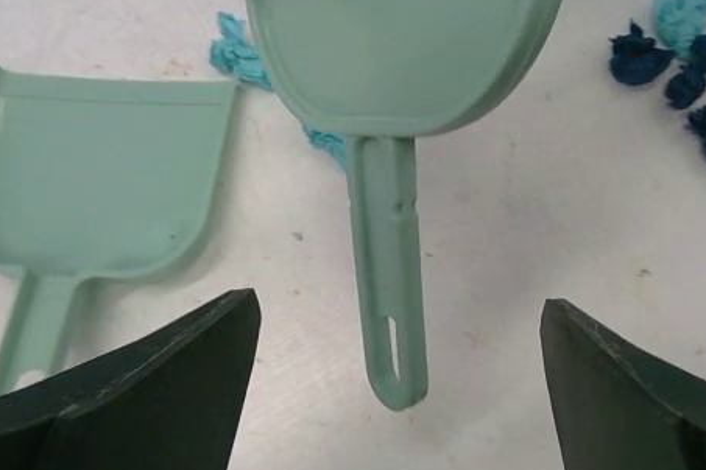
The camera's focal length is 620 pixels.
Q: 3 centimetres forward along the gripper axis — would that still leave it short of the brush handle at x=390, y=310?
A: No
